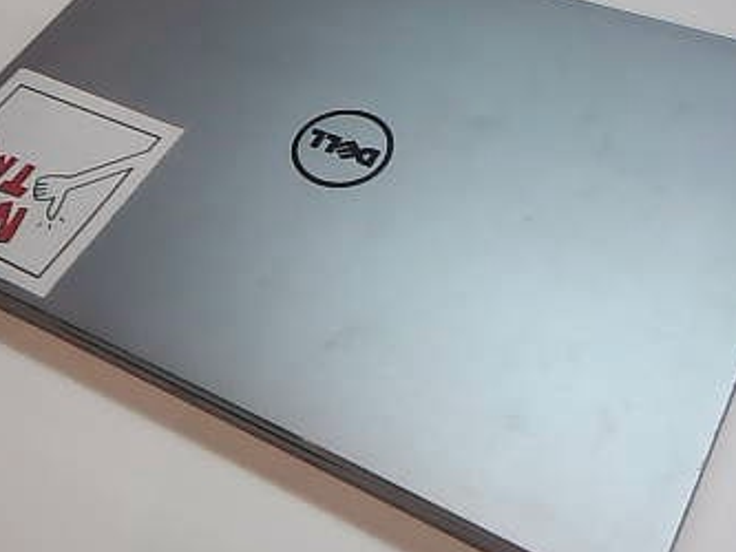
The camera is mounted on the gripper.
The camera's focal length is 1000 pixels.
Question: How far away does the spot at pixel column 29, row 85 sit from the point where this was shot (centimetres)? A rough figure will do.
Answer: 43 cm

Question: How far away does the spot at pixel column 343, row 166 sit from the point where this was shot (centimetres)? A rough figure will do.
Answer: 39 cm

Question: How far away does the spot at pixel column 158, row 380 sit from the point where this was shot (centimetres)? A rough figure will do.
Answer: 35 cm

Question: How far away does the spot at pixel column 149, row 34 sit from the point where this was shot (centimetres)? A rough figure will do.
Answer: 44 cm

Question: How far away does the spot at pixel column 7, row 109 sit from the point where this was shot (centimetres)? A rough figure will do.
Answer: 42 cm

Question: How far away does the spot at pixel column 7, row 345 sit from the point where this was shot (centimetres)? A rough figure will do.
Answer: 38 cm

